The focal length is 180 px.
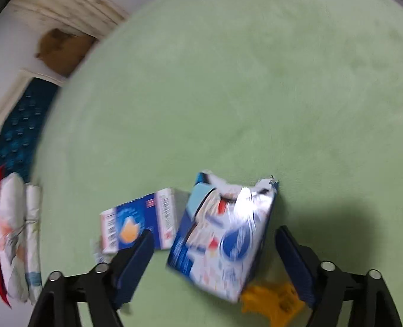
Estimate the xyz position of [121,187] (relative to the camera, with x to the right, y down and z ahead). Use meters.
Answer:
(-0.108, 0.030, 0.226)

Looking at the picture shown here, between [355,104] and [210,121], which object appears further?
[210,121]

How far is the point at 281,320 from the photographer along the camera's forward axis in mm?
80

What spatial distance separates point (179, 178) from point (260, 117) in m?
0.094

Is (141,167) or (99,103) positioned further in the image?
(99,103)

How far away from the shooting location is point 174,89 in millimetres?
230

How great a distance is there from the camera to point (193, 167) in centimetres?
17.0

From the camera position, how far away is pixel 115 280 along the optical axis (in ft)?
0.209

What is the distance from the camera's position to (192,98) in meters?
0.204

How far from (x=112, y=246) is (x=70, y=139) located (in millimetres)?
483

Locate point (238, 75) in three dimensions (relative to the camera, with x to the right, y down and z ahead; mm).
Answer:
(38, -97, 180)

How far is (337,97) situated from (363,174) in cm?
7.0

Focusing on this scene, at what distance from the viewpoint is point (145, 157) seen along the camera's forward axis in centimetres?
21.4

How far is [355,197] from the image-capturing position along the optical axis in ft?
0.295

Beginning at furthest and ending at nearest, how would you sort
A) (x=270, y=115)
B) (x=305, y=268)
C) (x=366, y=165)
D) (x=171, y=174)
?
(x=171, y=174)
(x=270, y=115)
(x=366, y=165)
(x=305, y=268)

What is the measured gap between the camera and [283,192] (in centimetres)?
12.0

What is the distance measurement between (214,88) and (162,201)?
0.134 meters
